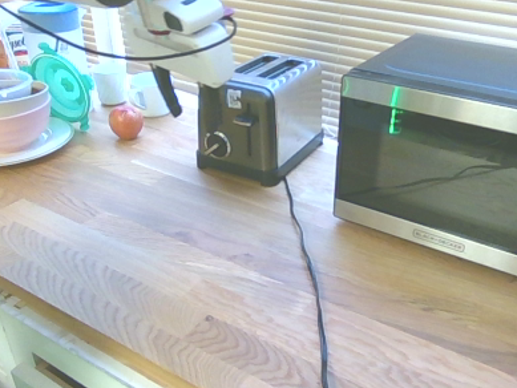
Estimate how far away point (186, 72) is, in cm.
72.5
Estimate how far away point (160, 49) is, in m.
0.739
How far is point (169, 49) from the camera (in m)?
0.723
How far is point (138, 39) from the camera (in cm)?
76.2
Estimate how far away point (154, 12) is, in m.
0.658
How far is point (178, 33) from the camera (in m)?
0.669
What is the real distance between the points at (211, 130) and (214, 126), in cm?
0.7
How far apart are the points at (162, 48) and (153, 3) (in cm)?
8.6
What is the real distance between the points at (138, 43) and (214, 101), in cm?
14.3
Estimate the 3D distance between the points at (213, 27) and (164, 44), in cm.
9.4
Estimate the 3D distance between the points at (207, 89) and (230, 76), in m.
0.047
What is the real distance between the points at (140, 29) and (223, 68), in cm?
15.8
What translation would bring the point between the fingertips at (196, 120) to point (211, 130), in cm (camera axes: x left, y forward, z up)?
-3.0, -3.5, -2.0
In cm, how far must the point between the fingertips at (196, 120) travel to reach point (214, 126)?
5.0
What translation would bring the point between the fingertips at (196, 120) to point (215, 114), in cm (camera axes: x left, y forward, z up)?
-3.7, -4.7, 0.1
